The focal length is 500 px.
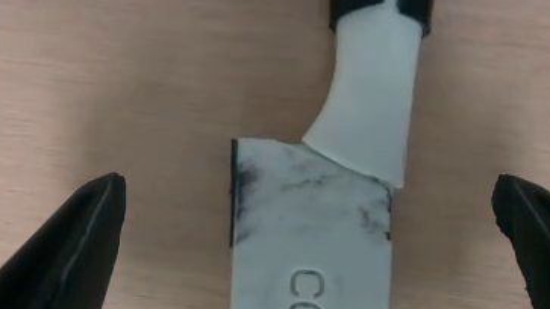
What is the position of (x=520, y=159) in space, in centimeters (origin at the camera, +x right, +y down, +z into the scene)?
(7.8, 0.2, 15.7)

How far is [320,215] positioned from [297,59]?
0.053 meters

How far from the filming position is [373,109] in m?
0.141

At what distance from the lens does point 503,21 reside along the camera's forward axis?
0.525ft

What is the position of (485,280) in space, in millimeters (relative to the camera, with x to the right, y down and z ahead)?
(67, 40, 154)

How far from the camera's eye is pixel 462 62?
0.160 m

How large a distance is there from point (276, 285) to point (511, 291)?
0.078 metres

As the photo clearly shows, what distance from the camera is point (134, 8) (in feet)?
0.529

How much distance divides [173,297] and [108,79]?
73mm

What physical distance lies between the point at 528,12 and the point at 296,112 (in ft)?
0.262

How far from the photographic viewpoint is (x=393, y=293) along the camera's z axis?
0.154 m

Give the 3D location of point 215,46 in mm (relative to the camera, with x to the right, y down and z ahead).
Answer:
(-19, -34, 160)

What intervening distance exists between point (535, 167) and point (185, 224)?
0.113m

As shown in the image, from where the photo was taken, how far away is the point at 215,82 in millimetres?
159

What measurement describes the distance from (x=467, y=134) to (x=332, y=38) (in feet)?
0.172

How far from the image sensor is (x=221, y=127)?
15.8cm

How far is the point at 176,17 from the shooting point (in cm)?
16.1

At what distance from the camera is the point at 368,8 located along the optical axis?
144 millimetres
